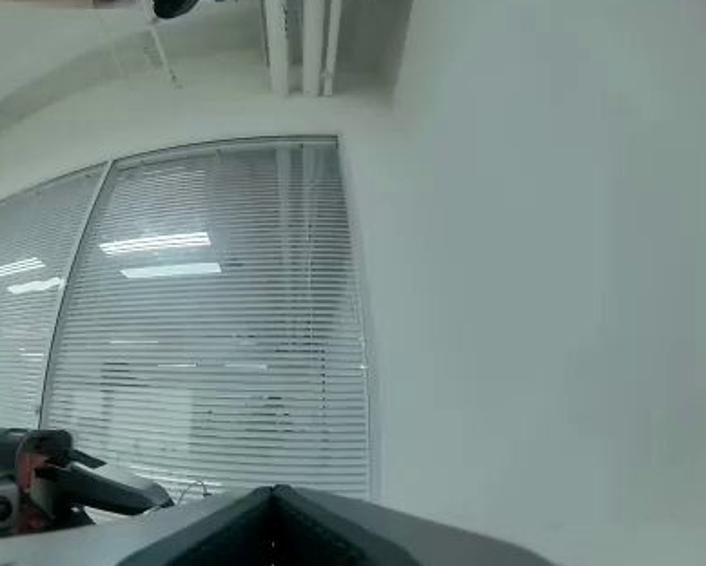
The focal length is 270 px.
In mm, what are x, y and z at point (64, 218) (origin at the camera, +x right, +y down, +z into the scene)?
(-1271, -395, 844)

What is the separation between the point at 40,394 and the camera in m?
0.487

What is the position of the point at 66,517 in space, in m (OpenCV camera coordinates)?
(-0.189, 0.155, 0.074)

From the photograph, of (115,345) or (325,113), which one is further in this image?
(325,113)

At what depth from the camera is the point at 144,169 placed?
3.351 ft

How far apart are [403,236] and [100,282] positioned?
1.066 m

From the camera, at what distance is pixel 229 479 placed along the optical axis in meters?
0.540

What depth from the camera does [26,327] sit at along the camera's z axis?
58.2 centimetres

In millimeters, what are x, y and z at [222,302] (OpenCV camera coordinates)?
(-392, 47, 770)

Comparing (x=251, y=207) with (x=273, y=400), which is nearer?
(x=273, y=400)

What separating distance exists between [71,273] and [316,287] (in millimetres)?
960

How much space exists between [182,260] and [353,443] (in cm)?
79.4

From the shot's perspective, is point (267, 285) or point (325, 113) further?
point (325, 113)

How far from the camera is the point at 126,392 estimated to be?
0.583 meters

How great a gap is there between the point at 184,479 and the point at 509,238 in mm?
1002

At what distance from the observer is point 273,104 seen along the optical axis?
1.266m

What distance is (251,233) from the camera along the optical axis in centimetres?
90.9

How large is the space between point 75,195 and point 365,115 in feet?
4.658

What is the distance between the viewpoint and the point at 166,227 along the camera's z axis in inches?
34.52

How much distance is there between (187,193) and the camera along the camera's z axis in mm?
966

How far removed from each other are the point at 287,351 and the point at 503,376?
54.1 centimetres
